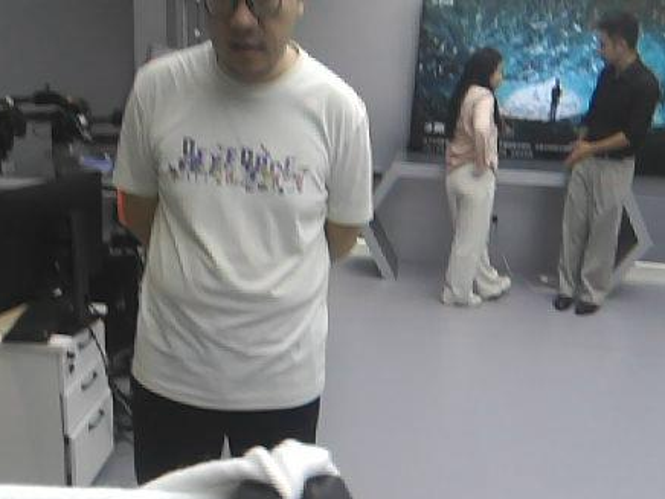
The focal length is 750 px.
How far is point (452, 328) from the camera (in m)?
4.390
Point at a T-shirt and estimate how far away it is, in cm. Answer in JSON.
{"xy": [250, 167], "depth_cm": 136.6}
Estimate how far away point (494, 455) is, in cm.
307.2
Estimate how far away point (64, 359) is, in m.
2.293
